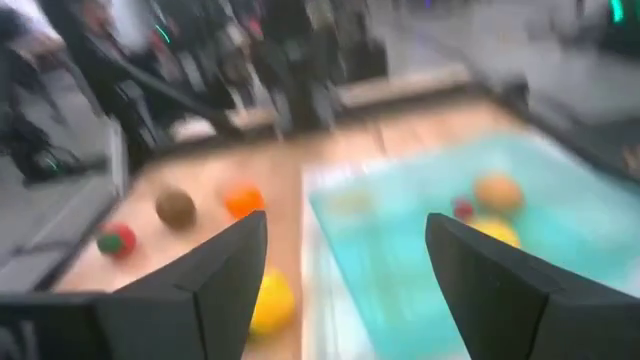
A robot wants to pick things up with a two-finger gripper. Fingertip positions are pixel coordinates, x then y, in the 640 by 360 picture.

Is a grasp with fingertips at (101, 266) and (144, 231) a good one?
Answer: Yes

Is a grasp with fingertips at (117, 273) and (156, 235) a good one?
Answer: No

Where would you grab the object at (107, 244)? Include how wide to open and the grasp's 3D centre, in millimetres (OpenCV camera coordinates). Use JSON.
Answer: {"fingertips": [[101, 265], [140, 231]], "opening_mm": 65, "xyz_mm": [-274, 98, 446]}

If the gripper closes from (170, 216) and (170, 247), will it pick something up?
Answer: No

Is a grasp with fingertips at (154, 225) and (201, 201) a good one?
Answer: Yes

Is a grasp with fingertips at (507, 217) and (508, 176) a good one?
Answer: No

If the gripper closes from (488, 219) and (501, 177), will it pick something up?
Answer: No

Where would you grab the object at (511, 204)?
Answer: [[471, 187], [523, 211]]

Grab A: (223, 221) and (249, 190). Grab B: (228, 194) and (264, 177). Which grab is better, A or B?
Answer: A

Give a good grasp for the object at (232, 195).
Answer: [[223, 206], [269, 201]]

